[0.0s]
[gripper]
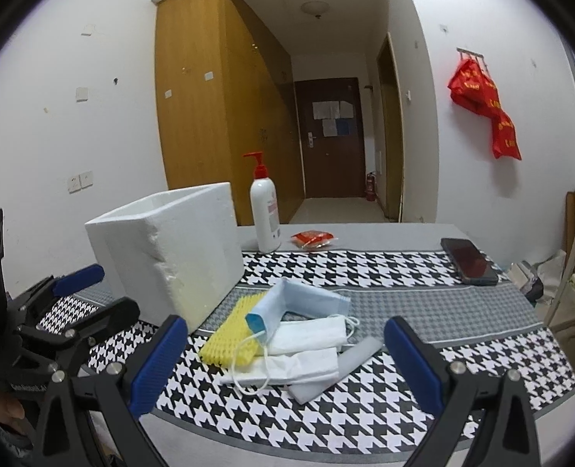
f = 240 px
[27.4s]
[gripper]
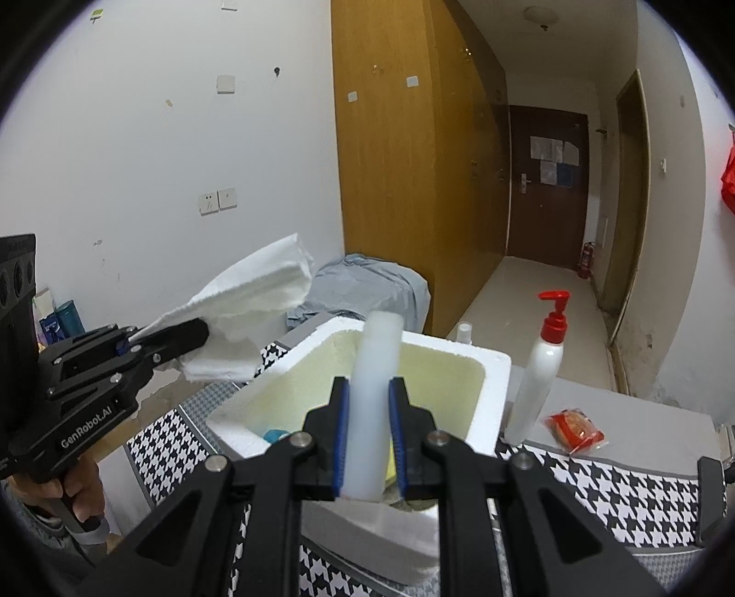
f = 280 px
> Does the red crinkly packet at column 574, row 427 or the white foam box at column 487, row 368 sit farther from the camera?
The red crinkly packet
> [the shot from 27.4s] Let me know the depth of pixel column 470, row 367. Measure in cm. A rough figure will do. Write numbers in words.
Twenty-two centimetres
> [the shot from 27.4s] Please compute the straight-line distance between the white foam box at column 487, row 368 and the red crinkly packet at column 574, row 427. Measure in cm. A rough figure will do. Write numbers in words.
Twenty-two centimetres
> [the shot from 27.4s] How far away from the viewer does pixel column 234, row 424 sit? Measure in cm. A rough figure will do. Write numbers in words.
Sixteen centimetres
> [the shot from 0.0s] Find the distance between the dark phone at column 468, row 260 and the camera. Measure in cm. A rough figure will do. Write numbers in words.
Thirty-three centimetres
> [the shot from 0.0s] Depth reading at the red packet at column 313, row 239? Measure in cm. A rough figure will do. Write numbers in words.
Forty-six centimetres
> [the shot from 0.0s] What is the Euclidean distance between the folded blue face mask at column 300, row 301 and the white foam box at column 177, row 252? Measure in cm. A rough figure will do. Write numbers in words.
Sixteen centimetres
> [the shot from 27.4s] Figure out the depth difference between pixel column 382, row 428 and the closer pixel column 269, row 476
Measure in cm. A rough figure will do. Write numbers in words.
Five centimetres
